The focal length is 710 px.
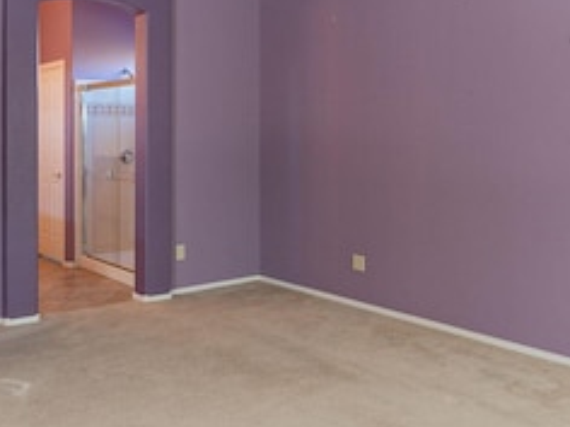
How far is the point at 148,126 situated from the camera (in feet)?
17.3

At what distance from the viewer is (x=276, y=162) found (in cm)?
580

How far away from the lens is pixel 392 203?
200 inches

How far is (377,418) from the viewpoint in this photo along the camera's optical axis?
137 inches

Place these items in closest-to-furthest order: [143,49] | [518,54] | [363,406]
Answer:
[363,406] < [518,54] < [143,49]

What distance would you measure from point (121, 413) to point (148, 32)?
2.92 meters

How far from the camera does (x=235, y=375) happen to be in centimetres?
393

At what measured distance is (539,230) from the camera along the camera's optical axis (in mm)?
4401

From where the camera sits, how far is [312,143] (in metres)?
5.52

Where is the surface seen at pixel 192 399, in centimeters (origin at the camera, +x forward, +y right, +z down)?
(359, -47, 90)

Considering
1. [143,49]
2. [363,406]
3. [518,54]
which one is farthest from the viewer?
[143,49]

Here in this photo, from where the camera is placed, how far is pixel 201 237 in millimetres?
5639

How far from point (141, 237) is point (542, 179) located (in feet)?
9.22

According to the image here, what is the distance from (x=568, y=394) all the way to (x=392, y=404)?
95cm

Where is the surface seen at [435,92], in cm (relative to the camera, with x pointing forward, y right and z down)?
(476, 98, -82)

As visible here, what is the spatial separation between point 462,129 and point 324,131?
3.72 feet

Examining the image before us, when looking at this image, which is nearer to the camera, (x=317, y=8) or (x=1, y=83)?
(x=1, y=83)

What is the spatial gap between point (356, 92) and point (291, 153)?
79cm

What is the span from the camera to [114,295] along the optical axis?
550 cm

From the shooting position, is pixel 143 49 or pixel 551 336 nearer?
pixel 551 336

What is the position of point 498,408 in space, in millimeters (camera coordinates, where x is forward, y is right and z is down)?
(3650, 1008, 918)

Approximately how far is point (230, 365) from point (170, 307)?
1.26 m
